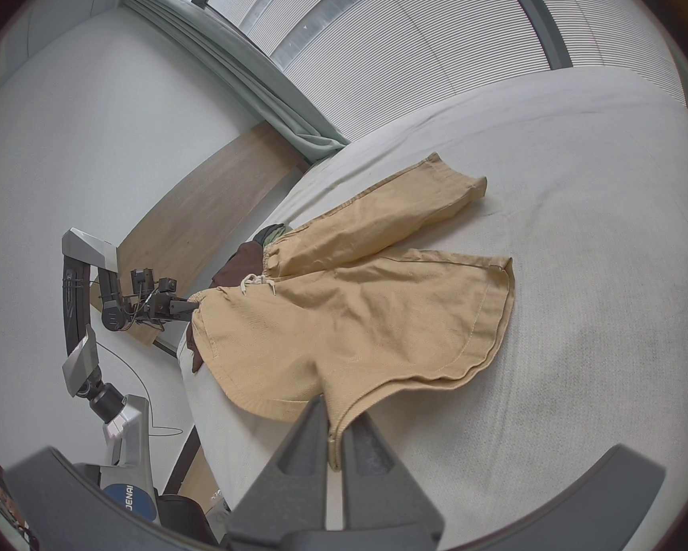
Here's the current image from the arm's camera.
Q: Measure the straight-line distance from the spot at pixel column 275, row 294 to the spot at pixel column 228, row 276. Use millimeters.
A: 314 mm.
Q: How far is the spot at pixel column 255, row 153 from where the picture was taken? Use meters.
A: 1.117 m.
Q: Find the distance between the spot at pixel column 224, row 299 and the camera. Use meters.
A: 0.337 m.
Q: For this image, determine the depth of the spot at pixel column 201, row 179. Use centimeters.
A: 90.2 cm.
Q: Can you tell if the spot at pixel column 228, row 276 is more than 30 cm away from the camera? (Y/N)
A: Y.
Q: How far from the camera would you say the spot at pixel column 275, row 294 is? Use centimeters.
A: 35.5 cm.
